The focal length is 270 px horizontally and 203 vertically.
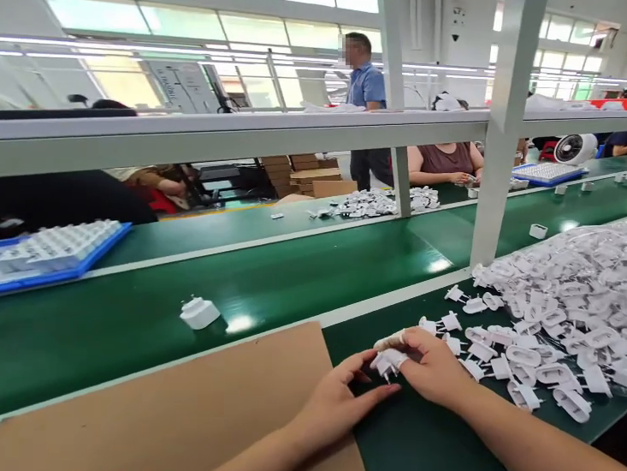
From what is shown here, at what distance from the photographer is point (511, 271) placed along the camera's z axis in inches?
16.68

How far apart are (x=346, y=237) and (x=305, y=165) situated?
105.91 inches

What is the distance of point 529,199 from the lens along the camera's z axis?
41.29 inches

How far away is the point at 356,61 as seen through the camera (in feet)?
6.064

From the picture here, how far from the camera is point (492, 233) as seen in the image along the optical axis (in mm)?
472

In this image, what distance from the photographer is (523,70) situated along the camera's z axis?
277 millimetres

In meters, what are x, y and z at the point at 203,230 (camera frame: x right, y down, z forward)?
(-0.356, -0.028, 1.188)

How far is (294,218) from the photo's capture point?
1.127m

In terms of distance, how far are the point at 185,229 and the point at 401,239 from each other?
77.9 centimetres

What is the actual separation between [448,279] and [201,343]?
509 mm

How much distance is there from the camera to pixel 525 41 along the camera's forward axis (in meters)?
0.254

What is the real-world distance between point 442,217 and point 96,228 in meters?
1.066

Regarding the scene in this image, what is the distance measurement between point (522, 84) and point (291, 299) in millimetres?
762

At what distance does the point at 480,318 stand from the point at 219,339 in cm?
51.9

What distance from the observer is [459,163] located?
1.204 meters

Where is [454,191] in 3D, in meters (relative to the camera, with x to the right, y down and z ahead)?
(0.622, -0.272, 1.101)

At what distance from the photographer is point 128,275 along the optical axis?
85.4 cm

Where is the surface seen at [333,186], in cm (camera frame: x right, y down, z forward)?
(12.9, -42.9, 182.8)
